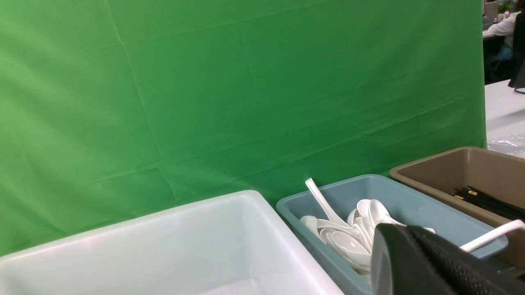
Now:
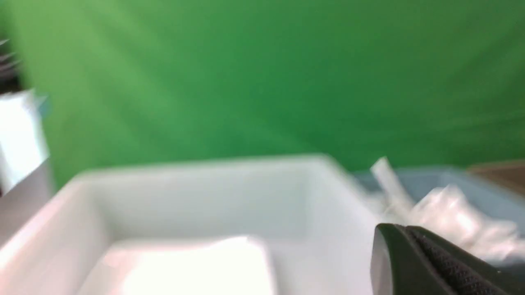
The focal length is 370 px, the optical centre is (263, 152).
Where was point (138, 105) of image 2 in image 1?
[33, 192]
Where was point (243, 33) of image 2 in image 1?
[139, 98]
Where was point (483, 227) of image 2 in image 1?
hidden
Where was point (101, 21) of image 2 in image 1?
out of view
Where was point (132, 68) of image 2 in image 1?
[19, 155]
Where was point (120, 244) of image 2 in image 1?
out of view
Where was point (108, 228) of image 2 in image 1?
out of view
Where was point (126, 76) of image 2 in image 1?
[13, 164]
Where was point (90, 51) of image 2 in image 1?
out of view
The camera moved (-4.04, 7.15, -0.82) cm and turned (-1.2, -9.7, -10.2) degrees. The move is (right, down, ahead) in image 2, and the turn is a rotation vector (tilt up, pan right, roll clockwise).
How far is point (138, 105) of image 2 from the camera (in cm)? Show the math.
In image 1: (33, 192)
Lens distortion: small
Without the rotation = (33, 192) rotated by (1.2, 9.7, 10.2) degrees = (110, 149)
Parallax in y = 149 − 105 = 44 px
Pixels from centre = 149 − 152 = -3 px
Depth = (focal length × move down − pixels from centre × move ahead) / parallax = (370 × 7.15 − (-3) × (-0.82)) / 44 = (2645.5 − 2.46) / 44 = 2643.04 / 44 = 60.1 cm
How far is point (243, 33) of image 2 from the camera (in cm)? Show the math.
In image 1: (139, 98)
Lens distortion: small
Without the rotation = (139, 98) rotated by (1.2, 9.7, 10.2) degrees = (217, 77)
Parallax in y = 77 − 33 = 44 px
Pixels from centre = 77 − 152 = -75 px
Depth = (focal length × move down − pixels from centre × move ahead) / parallax = (370 × 7.15 − (-75) × (-0.82)) / 44 = (2645.5 − 61.5) / 44 = 2584 / 44 = 58.7 cm
